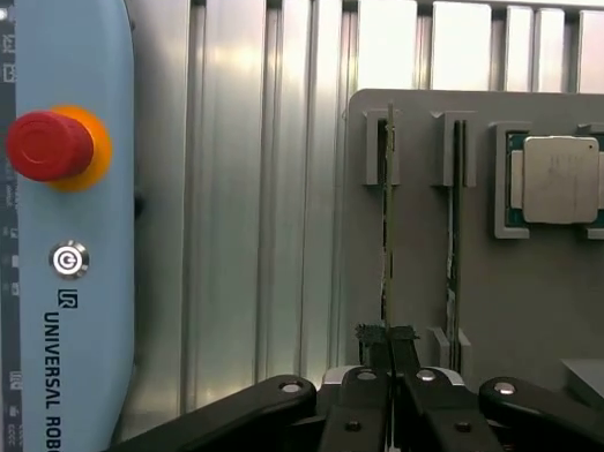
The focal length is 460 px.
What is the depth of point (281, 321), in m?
0.243
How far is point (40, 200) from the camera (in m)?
0.200
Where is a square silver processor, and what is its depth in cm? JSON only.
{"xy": [559, 164], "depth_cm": 22.3}
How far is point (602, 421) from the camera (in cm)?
8.8
